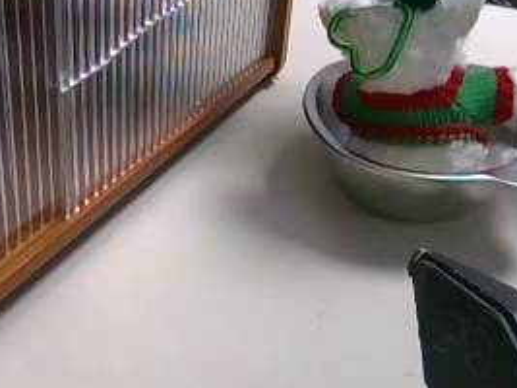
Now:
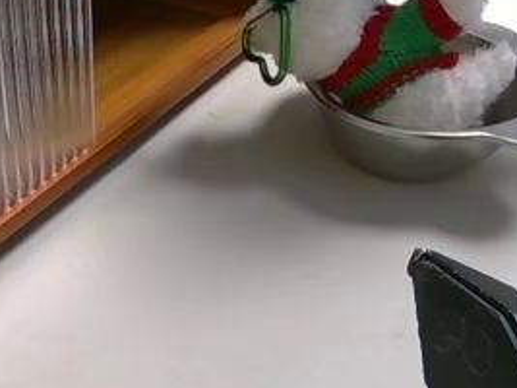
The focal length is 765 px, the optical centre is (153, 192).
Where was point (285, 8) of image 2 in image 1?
moved
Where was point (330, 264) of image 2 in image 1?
[333, 308]
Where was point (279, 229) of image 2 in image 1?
[282, 273]
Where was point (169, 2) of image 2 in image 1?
hidden
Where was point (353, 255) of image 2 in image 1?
[355, 298]
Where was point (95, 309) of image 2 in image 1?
[101, 355]
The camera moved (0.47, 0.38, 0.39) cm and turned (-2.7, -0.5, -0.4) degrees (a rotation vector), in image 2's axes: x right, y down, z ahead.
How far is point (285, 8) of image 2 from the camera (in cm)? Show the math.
In image 1: it moved, so can't triangulate
Estimated depth ~ 36.0 cm
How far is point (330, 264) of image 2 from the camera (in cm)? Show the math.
In image 1: (333, 308)
Lens distortion: small
With the camera's turn undone = (333, 308) rotated by (2.7, 0.5, 0.4) degrees = (338, 273)
Shift in y = 273 - 264 = 9 px, too small to triangulate
Estimated depth ~ 32.2 cm
